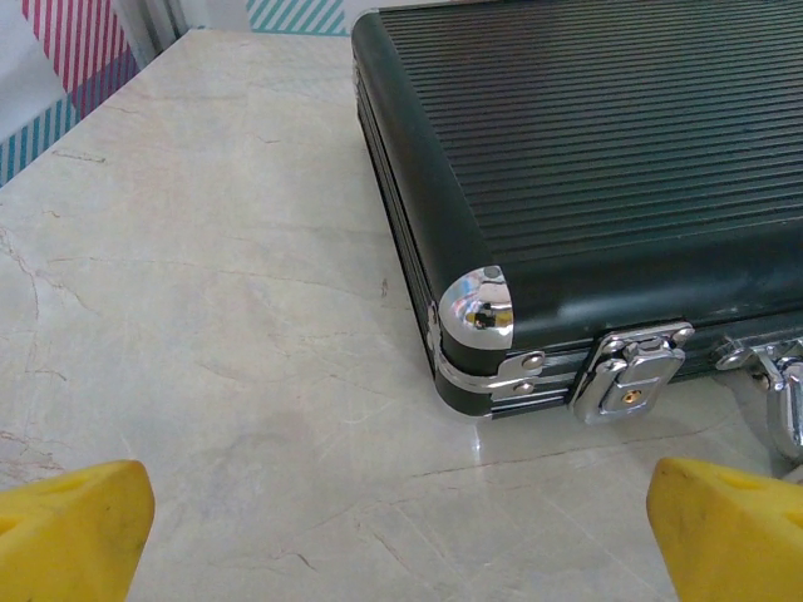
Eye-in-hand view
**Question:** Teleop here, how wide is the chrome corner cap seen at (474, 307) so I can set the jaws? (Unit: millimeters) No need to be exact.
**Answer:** about 19 mm

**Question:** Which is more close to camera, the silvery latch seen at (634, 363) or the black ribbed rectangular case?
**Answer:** the silvery latch

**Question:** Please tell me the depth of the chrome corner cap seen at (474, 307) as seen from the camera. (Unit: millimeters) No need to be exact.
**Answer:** about 122 mm

